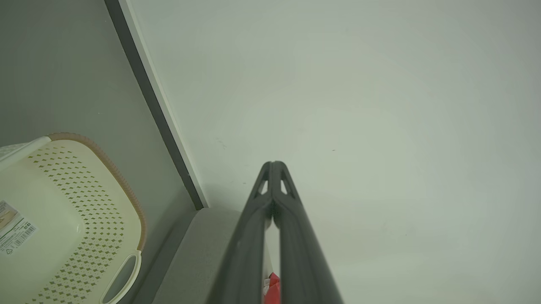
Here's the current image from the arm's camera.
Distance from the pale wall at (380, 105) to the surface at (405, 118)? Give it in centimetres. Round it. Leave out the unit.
8
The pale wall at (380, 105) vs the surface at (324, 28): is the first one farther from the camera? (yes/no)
Yes.
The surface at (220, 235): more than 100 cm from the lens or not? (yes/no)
No.
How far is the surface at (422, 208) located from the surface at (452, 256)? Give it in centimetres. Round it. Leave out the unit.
34
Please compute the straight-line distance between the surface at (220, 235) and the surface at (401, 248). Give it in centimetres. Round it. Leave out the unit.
74
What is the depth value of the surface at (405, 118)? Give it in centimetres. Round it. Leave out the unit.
58
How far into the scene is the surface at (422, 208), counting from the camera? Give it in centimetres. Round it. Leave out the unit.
72
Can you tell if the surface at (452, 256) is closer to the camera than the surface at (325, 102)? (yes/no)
No.
